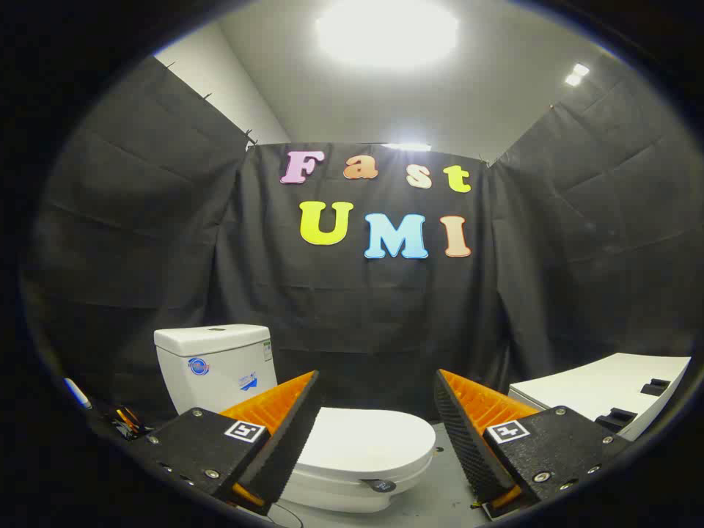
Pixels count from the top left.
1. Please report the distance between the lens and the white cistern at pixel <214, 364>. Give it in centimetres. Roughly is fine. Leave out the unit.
45
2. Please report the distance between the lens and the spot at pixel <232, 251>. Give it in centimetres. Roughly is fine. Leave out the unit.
132
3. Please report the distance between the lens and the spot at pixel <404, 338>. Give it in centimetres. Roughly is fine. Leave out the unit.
119
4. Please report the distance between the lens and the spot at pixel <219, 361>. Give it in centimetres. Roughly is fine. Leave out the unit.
46
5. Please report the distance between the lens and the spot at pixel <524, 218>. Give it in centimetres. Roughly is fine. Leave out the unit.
108
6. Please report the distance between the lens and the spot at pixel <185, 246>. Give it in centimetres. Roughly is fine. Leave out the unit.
112
